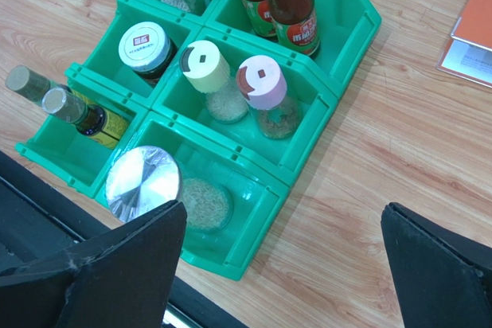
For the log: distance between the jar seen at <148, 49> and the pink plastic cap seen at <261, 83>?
15.4 cm.
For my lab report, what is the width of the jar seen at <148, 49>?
6.6 cm.
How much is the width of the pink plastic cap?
4.5 cm.
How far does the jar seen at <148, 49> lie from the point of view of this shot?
39.7 cm.
